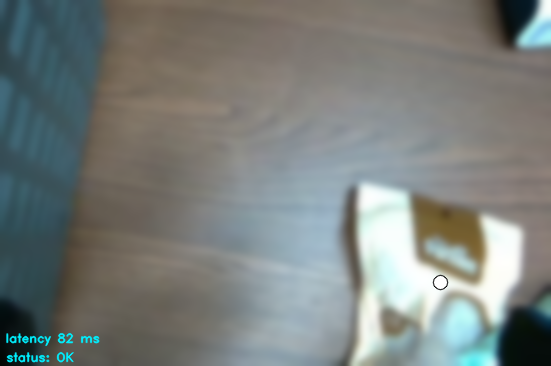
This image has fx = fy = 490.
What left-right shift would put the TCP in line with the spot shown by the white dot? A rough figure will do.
right 135 millimetres
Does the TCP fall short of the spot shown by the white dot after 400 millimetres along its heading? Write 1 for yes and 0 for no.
0
